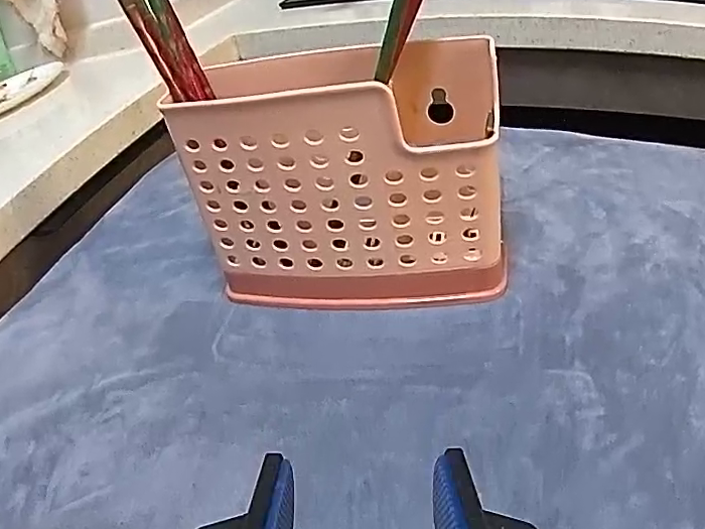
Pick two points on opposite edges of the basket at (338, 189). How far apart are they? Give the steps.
Physical size ≈ 15.8 cm
Edges: (325, 50), (342, 307)
Size in pixels = √((342 − 325)² + (307 − 50)²) = 258 px
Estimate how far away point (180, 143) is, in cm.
33.8
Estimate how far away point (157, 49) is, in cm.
32.9
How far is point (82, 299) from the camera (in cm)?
45.0
